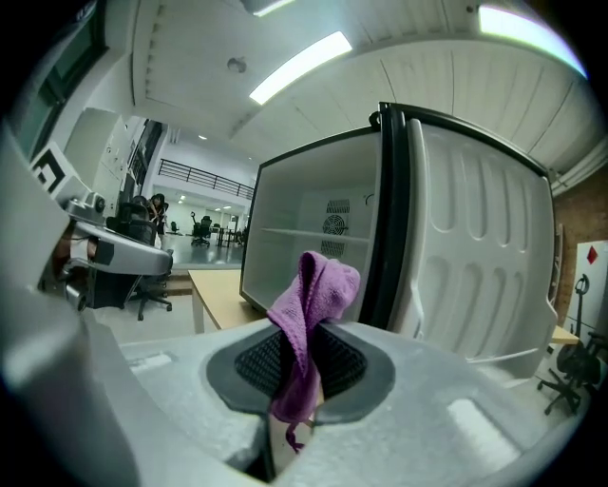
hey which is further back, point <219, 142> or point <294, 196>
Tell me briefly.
Checking point <219, 142> against point <294, 196>, the farther from the camera turns out to be point <219, 142>.
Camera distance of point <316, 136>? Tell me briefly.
The depth of point <316, 136> is 2.203 m.
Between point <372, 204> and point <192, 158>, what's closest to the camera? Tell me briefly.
Of point <372, 204> and point <192, 158>, the lower depth value goes to point <372, 204>.
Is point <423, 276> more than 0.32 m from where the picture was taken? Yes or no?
no
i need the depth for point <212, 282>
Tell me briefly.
Point <212, 282> is at a depth of 0.566 m.
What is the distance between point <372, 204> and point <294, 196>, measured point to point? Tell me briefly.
In the real scene, point <372, 204> and point <294, 196> are separated by 0.300 m, point to point.
